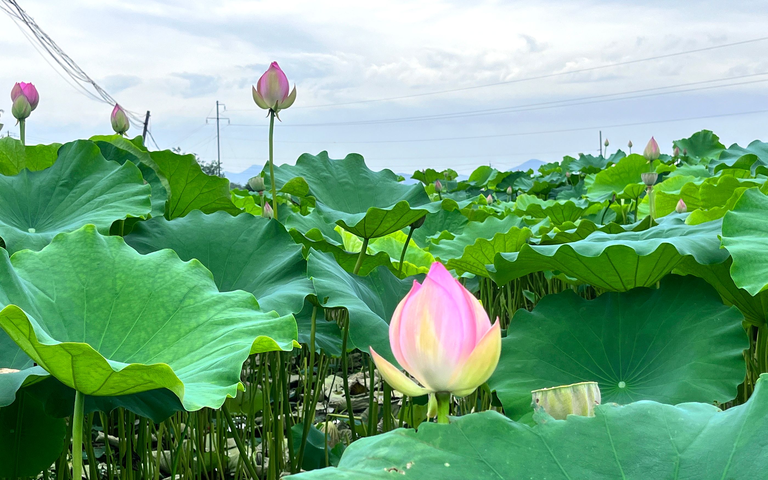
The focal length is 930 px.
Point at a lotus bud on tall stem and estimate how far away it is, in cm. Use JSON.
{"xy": [274, 103], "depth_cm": 202.6}
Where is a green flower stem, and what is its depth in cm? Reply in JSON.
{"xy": [306, 395], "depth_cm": 182.7}
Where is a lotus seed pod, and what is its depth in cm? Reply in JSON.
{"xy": [567, 399], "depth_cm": 103.6}
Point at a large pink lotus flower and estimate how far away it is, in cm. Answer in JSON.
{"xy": [441, 339], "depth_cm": 100.1}
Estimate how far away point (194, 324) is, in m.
1.36
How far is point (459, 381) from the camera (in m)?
1.01
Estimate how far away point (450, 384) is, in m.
1.01
